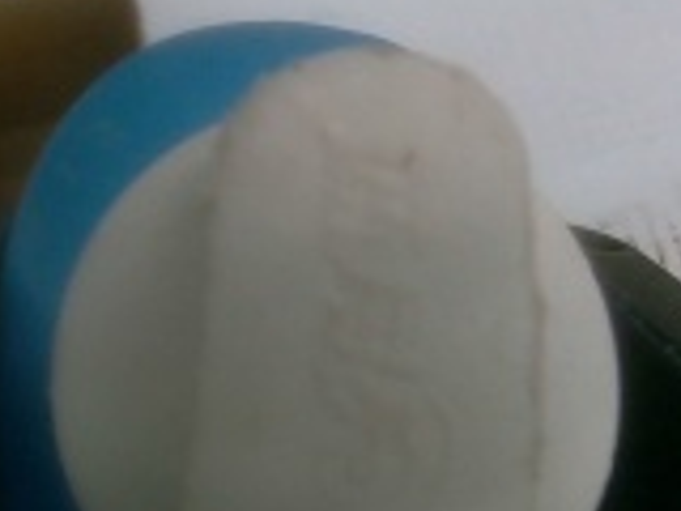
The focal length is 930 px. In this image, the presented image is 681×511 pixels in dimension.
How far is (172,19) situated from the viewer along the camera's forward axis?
0.512 m

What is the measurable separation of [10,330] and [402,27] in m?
0.465

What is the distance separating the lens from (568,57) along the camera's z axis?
531 mm

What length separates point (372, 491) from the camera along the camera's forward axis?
0.063 metres

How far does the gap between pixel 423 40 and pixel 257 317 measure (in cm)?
48.0

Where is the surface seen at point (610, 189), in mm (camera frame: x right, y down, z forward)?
(140, -35, 522)

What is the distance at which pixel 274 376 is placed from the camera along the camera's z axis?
62mm

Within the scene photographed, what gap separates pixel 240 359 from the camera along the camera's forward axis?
0.062 m

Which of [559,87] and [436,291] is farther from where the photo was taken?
[559,87]

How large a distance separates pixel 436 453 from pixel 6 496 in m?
0.043

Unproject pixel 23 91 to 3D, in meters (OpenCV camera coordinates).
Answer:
(-0.155, -0.081, 0.434)

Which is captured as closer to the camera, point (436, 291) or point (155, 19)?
point (436, 291)

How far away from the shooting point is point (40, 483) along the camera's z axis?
0.260 feet

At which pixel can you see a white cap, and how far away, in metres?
[338, 381], 0.063 metres

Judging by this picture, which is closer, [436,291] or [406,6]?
[436,291]

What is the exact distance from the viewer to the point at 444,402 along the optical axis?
0.064m

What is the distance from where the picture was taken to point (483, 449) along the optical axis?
0.211 feet
